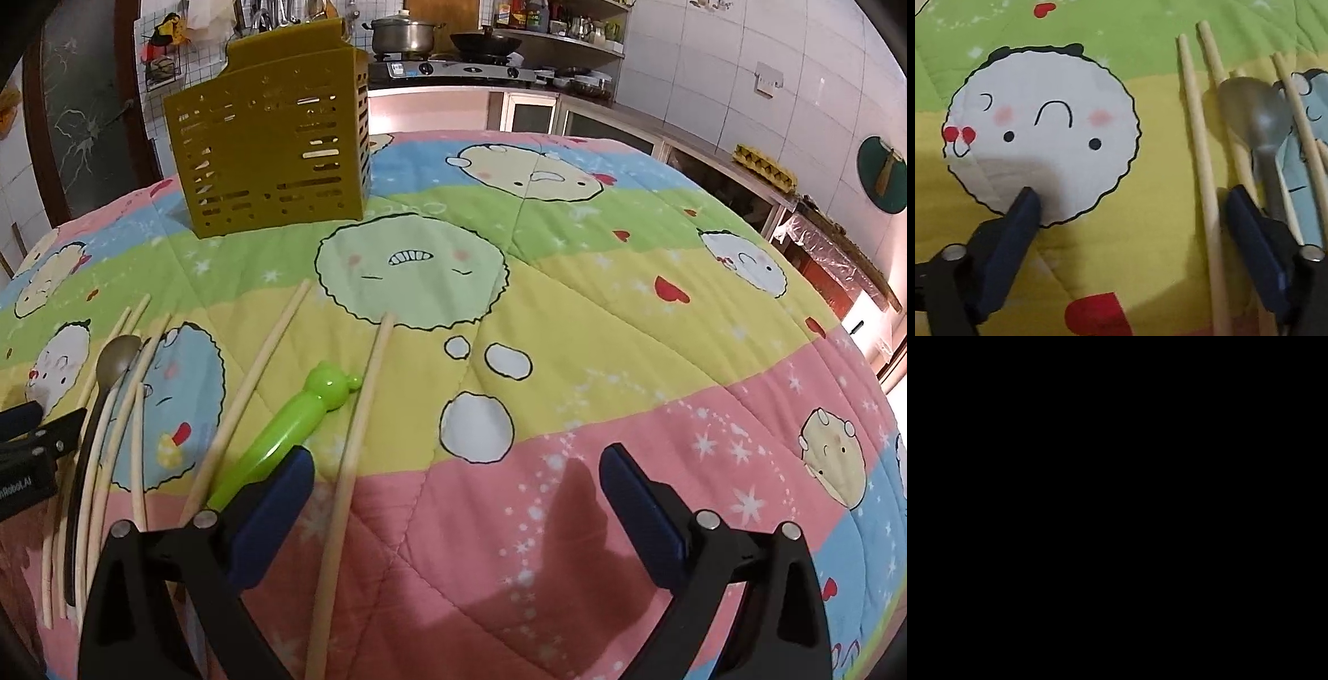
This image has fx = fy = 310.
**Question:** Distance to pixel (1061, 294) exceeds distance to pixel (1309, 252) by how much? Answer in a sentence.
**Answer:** The front-to-back separation from pixel (1309, 252) back to pixel (1061, 294) is 1.3 inches.

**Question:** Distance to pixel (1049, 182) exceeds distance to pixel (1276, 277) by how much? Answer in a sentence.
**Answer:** The front-to-back separation from pixel (1276, 277) back to pixel (1049, 182) is 2.1 inches.

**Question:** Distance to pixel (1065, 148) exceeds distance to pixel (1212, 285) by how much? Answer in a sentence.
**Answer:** The front-to-back separation from pixel (1212, 285) back to pixel (1065, 148) is 1.0 inches.

